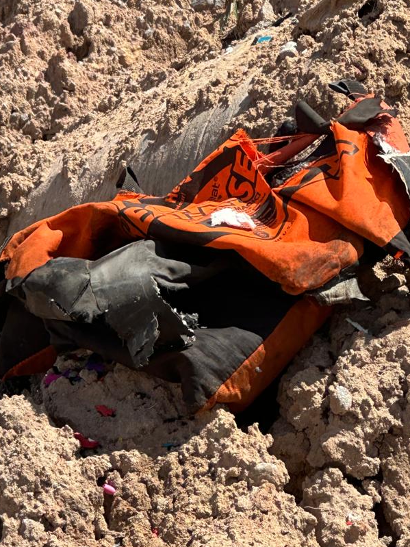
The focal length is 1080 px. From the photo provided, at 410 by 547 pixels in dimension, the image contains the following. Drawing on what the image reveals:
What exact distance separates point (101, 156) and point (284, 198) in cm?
117

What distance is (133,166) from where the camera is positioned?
3775mm

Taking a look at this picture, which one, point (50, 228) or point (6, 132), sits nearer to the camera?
point (50, 228)

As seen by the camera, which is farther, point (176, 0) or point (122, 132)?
point (176, 0)

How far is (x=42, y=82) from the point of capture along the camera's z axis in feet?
15.0

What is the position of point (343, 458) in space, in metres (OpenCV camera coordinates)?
(0.34, 0.46, 2.66)

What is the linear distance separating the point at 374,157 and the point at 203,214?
0.50m

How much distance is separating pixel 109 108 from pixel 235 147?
4.40ft

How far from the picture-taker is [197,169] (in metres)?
3.27

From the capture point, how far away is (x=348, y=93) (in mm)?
3210

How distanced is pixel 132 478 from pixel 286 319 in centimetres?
57

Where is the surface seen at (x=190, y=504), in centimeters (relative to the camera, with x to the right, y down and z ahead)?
(-3, 56, 262)

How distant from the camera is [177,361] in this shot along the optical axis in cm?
278

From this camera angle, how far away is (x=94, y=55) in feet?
15.2

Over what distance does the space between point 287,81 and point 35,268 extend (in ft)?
3.60

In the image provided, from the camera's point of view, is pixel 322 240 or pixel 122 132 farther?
pixel 122 132

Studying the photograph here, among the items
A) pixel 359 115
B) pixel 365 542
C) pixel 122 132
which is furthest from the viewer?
pixel 122 132

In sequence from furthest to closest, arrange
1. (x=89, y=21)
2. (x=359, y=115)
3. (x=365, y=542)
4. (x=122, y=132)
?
(x=89, y=21) → (x=122, y=132) → (x=359, y=115) → (x=365, y=542)

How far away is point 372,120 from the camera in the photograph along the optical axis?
118 inches

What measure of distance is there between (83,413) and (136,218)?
0.55 m

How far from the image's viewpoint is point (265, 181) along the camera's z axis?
3.11 m

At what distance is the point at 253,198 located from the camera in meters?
3.07

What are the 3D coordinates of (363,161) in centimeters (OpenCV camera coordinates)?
(43, -31, 293)
